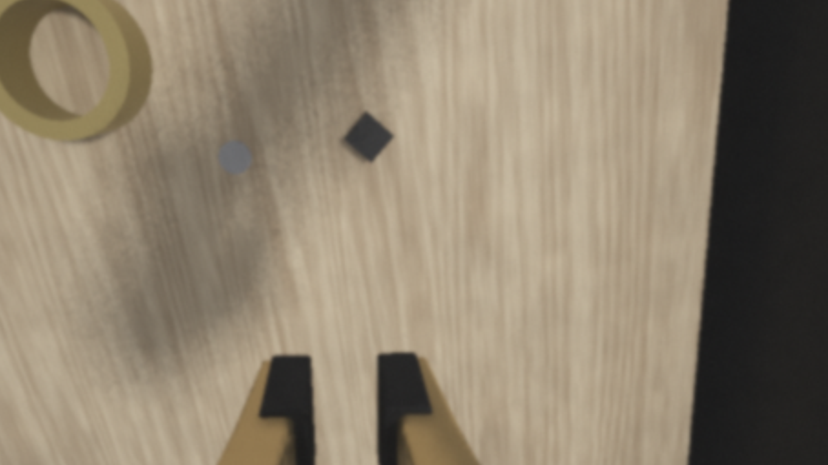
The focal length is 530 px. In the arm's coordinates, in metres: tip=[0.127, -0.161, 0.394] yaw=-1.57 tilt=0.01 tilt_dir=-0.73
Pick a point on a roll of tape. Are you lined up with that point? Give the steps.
Roll of tape: at (13, 68)
Where the gripper would land: (335, 169)
Error right in the image ≈ -0.222 m
Error up in the image ≈ 0.080 m
Image right, in the arm's axes = (cos(yaw), sin(yaw)) = (cos(-1.57), sin(-1.57)) = (0.001, -1.000)
Image up, in the arm's axes = (-sin(yaw), cos(yaw)) = (1.000, 0.001)
Move = error right × image right + error up × image up = -0.222 × (0.001, -1.000) + 0.080 × (1.000, 0.001) = (0.080, 0.222) m
Target = tip + move = (0.127, -0.161) + (0.080, 0.222) = (0.207, 0.061) m
Length of the move = √(0.080² + 0.222²) = 0.236 m
Lined up (within 0.02 m)? 0.236 ≥ 0.02, so no
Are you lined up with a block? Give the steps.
Block: at (369, 137)
Where the gripper would land: (335, 169)
Error right in the image ≈ 0.025 m
Error up in the image ≈ 0.027 m
Image right, in the arm's axes = (cos(yaw), sin(yaw)) = (cos(-1.57), sin(-1.57)) = (0.001, -1.000)
Image up, in the arm's axes = (-sin(yaw), cos(yaw)) = (1.000, 0.001)
Move = error right × image right + error up × image up = 0.025 × (0.001, -1.000) + 0.027 × (1.000, 0.001) = (0.027, -0.025) m
Target = tip + move = (0.127, -0.161) + (0.027, -0.025) = (0.154, -0.186) m
Length of the move = √(0.027² + (-0.025)²) = 0.037 m
Lined up (within 0.02 m)? 0.037 ≥ 0.02, so no
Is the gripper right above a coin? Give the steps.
Coin: at (234, 157)
Where the gripper would land: (335, 169)
Error right in the image ≈ -0.078 m
Error up in the image ≈ 0.012 m
Image right, in the arm's axes = (cos(yaw), sin(yaw)) = (cos(-1.57), sin(-1.57)) = (0.001, -1.000)
Image up, in the arm's axes = (-sin(yaw), cos(yaw)) = (1.000, 0.001)
Move = error right × image right + error up × image up = -0.078 × (0.001, -1.000) + 0.012 × (1.000, 0.001) = (0.012, 0.078) m
Target = tip + move = (0.127, -0.161) + (0.012, 0.078) = (0.139, -0.083) m
Length of the move = √(0.012² + 0.078²) = 0.079 m
Lined up (within 0.02 m)? 0.079 ≥ 0.02, so no
